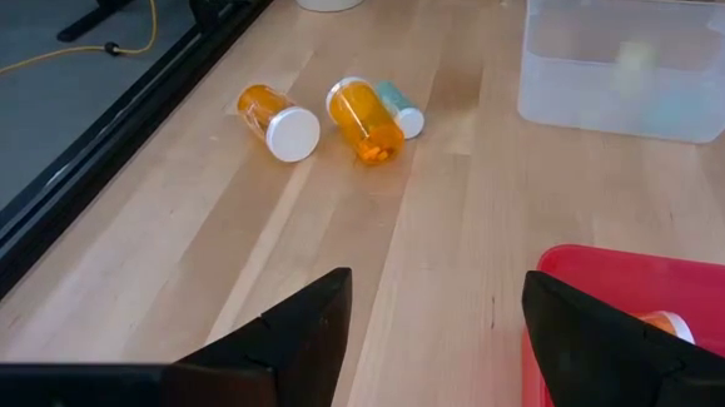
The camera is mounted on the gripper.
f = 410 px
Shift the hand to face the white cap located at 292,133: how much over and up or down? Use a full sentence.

To center the white cap located at 292,133 on the tool axis, the gripper moves 10.0 centimeters left and 1.0 centimeters up.

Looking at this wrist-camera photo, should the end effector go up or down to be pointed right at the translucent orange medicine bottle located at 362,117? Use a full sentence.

In the gripper's camera frame, the direction toward the translucent orange medicine bottle located at 362,117 is up.

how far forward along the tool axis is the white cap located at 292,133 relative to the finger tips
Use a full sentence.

Depth-wise, along the approach, the white cap located at 292,133 lies in front of the fingers by 23.2 centimeters.

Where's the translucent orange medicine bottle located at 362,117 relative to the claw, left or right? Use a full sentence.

Measured against the claw, the translucent orange medicine bottle located at 362,117 lies left.

